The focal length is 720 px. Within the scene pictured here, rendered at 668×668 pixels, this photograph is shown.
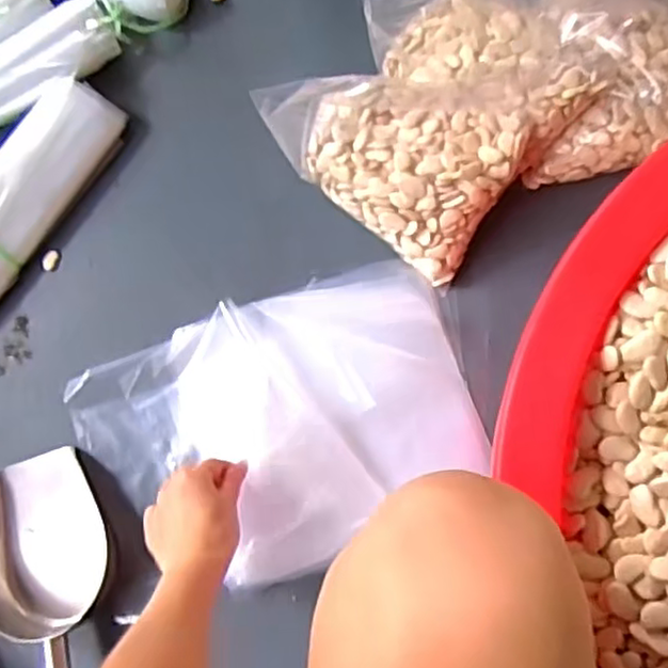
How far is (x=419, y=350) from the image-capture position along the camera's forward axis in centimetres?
66.4

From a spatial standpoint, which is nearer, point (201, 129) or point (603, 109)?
point (603, 109)

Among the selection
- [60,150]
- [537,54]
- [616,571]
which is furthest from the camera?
[60,150]

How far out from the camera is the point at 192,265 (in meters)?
0.73

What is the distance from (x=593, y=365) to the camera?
17.23 inches

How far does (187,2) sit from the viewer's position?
2.492 ft

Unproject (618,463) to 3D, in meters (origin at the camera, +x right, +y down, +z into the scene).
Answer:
(0.171, 0.078, 0.430)

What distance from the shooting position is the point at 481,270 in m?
0.68

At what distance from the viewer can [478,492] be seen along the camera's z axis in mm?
268

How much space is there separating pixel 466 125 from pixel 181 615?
45.4 cm

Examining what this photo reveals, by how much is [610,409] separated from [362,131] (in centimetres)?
34.8

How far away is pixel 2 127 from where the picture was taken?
0.74 metres

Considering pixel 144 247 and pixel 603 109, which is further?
pixel 144 247

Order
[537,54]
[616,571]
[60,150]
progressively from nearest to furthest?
[616,571]
[537,54]
[60,150]

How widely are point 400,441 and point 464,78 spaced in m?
0.33

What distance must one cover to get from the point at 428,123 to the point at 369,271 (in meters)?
0.15

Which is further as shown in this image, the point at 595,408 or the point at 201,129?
the point at 201,129

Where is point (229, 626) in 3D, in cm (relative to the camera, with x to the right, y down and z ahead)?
(-9.1, 25.8, 62.8)

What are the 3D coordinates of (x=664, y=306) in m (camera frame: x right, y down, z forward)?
(0.195, -0.016, 0.425)

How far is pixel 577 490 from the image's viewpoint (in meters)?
0.43

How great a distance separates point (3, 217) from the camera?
69.8 centimetres

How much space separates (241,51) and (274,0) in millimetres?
63

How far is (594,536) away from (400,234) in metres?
0.32
